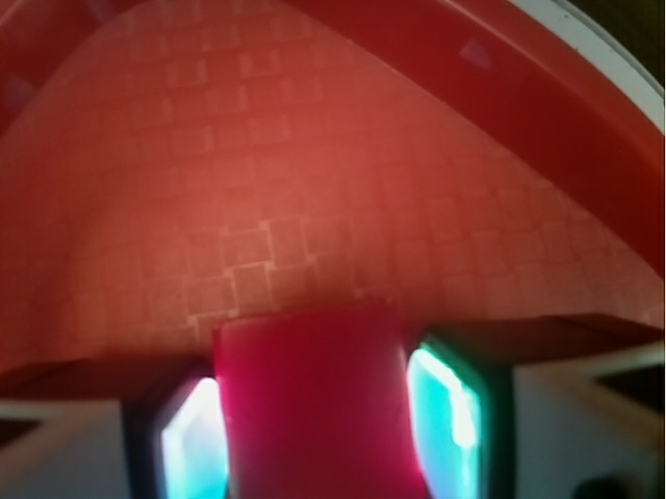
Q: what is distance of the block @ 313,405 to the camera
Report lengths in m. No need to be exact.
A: Estimated at 0.05 m.
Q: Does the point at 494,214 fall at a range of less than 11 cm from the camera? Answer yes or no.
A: Yes
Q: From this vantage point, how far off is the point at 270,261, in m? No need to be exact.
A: 0.07 m.
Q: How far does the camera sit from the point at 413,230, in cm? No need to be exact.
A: 7 cm.
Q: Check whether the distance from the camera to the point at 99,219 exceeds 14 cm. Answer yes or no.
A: No
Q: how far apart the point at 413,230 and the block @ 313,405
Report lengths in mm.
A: Just about 41 mm.
